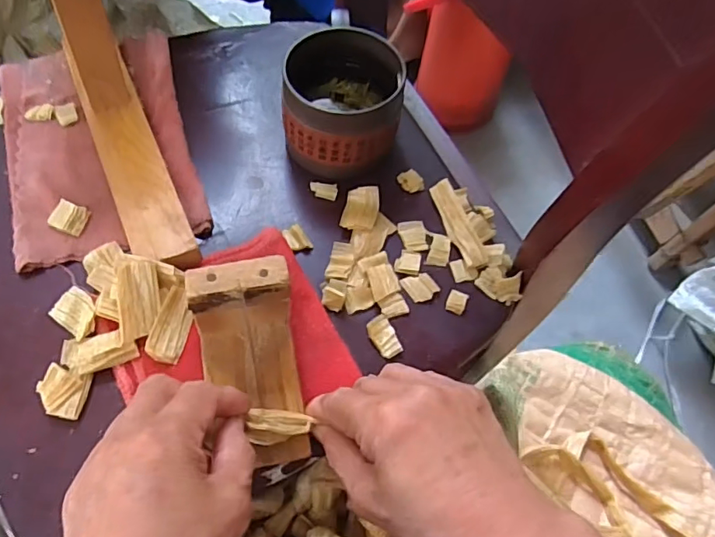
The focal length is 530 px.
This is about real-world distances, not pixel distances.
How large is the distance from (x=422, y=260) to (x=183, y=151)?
219mm

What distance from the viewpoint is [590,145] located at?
0.313 metres

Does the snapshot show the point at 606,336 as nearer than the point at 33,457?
No

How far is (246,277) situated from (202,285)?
0.084 ft

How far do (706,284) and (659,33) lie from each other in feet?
2.019

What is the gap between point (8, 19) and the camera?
0.664 meters

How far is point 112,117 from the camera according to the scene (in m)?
0.429

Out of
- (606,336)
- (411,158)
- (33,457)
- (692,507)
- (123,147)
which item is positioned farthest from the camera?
(606,336)

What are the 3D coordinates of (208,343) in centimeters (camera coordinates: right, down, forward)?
(-9.9, 4.9, 34.0)

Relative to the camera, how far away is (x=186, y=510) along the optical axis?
0.221 m

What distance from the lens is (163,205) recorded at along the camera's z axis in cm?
38.8

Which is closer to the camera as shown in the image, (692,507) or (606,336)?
(692,507)

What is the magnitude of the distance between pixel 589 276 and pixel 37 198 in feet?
2.684

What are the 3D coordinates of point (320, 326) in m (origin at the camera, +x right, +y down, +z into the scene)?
(-0.027, 0.041, 0.371)

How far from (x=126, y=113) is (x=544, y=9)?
329 mm

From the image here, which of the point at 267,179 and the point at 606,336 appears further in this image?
the point at 606,336

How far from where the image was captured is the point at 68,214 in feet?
1.285

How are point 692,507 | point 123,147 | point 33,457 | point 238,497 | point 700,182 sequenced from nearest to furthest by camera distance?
point 238,497
point 33,457
point 123,147
point 692,507
point 700,182

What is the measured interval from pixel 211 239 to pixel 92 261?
8.9 centimetres

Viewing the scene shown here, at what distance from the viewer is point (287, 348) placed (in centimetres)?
34.7

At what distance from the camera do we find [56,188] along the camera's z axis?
15.96 inches

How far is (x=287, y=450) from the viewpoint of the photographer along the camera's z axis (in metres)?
0.322

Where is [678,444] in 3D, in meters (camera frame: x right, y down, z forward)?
(0.408, 0.226, 0.707)
